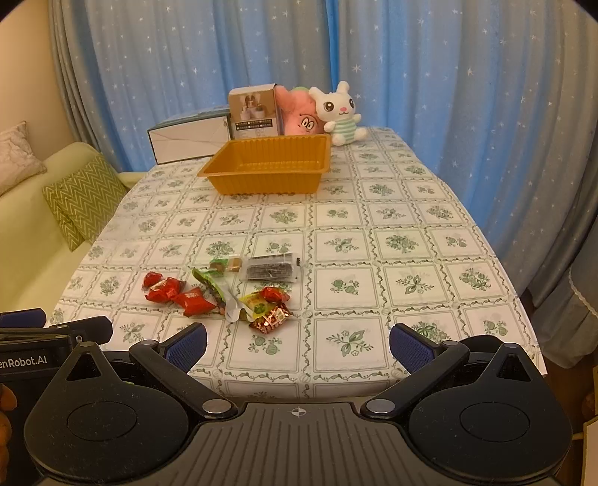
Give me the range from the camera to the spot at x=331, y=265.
42.1 cm
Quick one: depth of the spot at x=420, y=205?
52.1 cm
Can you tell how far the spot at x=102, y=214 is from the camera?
114.5 cm
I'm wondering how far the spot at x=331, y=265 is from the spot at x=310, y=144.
38.4 cm
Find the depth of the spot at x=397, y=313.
34.5 cm
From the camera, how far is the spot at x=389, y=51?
72.1 cm
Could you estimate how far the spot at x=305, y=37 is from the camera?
71.9 cm
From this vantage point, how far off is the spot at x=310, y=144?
66.3 cm
